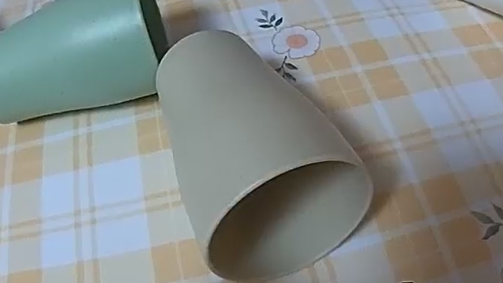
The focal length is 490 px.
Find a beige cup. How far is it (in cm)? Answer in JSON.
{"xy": [259, 159], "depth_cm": 16.4}
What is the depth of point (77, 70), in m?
0.24
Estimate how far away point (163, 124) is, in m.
0.27
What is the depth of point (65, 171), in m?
0.26
